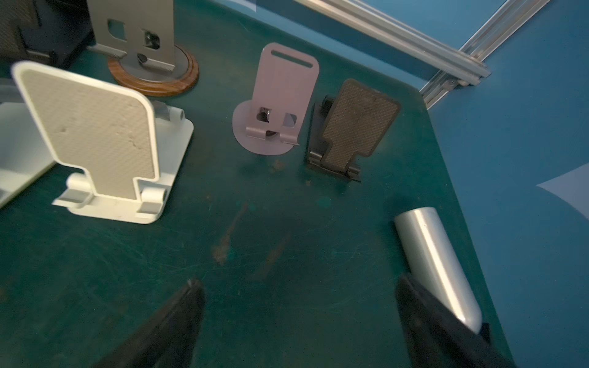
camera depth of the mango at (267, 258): No mango in this image.
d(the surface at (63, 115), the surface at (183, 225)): 4.2 inches.
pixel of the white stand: (105, 140)
